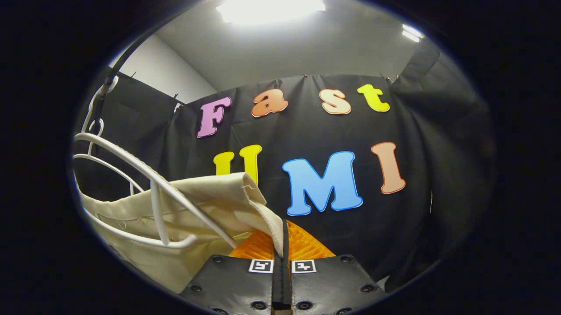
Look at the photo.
The point at (341, 213) is how far from the point at (361, 132) in millimeters? Answer: 441
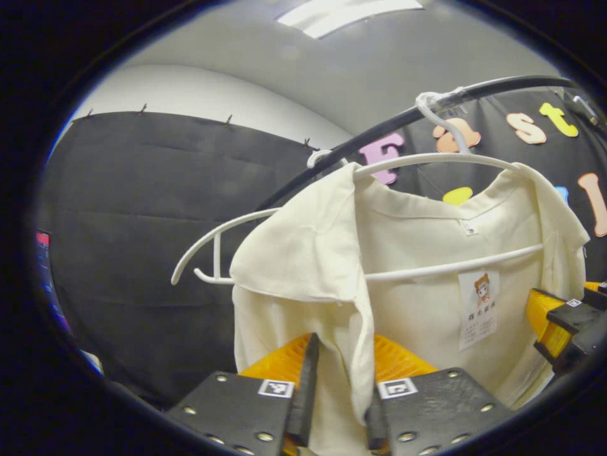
The black rail at (374, 130) is how far from the point at (492, 256) in millimeters? Answer: 199
